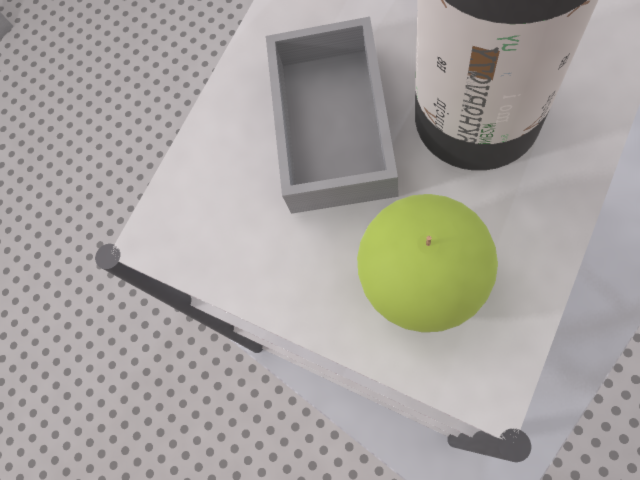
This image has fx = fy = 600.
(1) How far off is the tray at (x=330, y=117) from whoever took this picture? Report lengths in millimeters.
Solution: 435 millimeters
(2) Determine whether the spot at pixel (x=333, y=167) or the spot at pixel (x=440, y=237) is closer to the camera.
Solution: The spot at pixel (x=440, y=237)
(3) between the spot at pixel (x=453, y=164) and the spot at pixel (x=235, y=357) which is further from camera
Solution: The spot at pixel (x=235, y=357)
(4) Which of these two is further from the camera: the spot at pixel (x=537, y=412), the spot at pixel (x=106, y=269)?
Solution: The spot at pixel (x=537, y=412)
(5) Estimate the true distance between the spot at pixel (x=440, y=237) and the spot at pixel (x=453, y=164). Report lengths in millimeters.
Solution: 106 millimeters
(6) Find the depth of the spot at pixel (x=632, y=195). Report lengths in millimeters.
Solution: 854 millimeters
